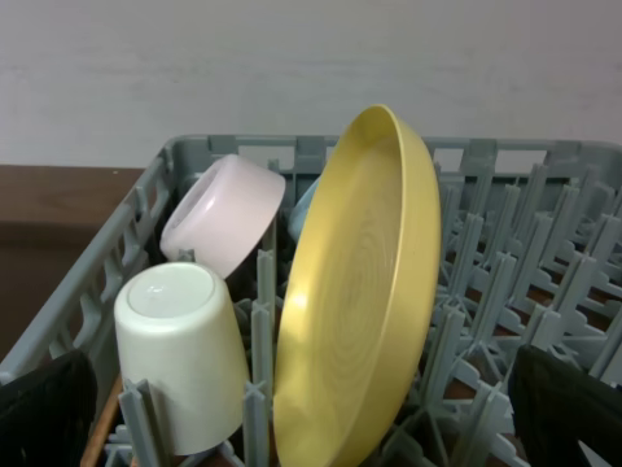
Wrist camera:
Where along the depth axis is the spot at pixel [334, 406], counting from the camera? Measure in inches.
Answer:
8.7
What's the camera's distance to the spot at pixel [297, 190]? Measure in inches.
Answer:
18.7
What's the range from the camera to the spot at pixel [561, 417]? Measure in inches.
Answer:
3.1
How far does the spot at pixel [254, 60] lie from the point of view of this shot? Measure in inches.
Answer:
21.4
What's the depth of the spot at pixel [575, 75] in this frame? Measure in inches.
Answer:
21.8
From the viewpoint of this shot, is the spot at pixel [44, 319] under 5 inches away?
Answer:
No.
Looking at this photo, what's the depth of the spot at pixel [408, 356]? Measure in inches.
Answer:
5.0
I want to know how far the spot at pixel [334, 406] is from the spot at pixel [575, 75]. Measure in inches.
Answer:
21.8
